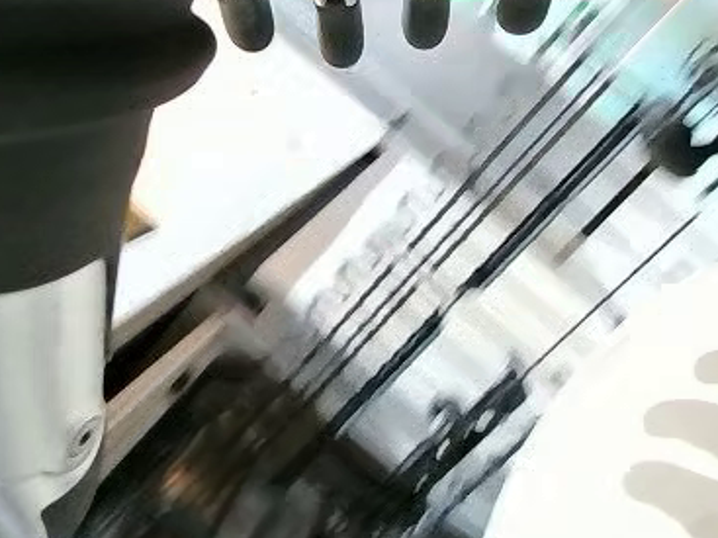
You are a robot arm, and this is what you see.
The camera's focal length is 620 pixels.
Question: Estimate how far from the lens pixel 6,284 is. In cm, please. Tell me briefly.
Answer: It's 9.7 cm away.

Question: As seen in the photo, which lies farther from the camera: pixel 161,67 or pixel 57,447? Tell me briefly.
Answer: Looks like pixel 57,447.

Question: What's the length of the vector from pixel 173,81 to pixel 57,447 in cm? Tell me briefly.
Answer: I'd say 8.5 cm.

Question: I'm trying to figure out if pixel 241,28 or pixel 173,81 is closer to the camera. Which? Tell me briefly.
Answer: Going with pixel 173,81.

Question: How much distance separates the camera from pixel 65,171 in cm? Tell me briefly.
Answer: 8.8 cm or so.

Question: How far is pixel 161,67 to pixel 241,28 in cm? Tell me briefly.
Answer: About 11.5 cm apart.

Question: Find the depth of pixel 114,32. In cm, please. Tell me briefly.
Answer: Around 7.4 cm.

